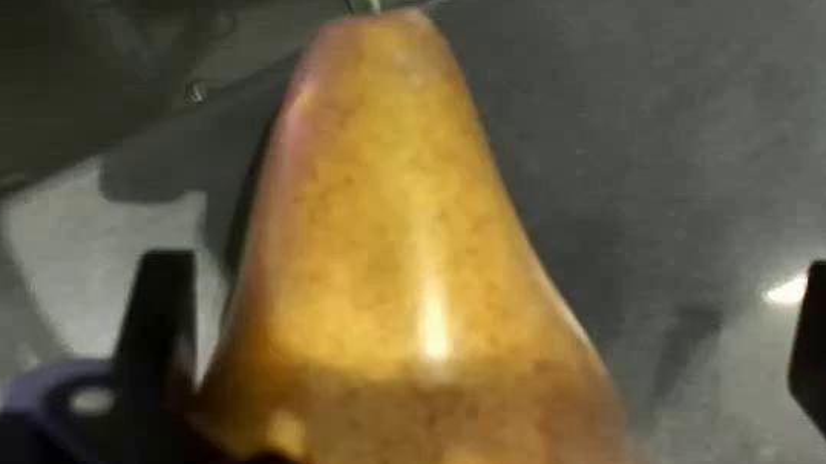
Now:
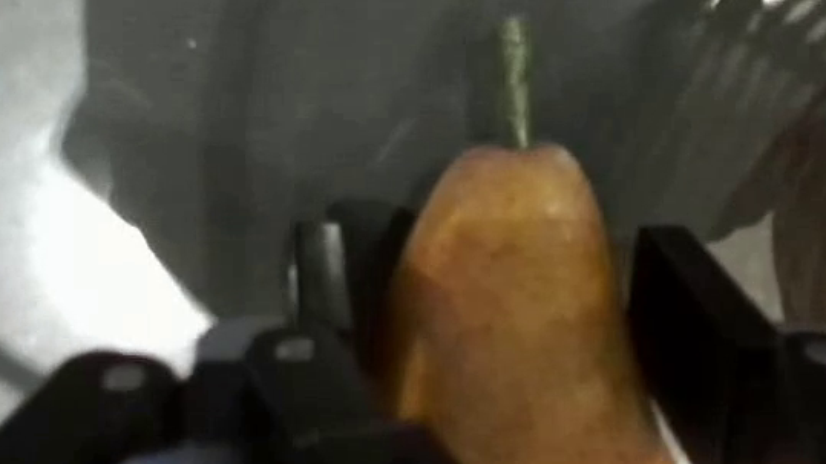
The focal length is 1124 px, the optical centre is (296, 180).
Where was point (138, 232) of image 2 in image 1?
out of view
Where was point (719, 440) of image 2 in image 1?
on the gripper
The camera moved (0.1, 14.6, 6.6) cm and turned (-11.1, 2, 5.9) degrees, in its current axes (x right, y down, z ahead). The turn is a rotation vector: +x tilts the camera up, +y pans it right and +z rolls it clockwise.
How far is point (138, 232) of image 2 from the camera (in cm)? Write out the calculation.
Same point in image 1: out of view, so can't triangulate
Depth ~ 17.9 cm
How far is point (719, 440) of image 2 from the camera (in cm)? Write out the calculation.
Same point in image 1: it moves with the camera, so can't triangulate
Depth ~ 14.0 cm
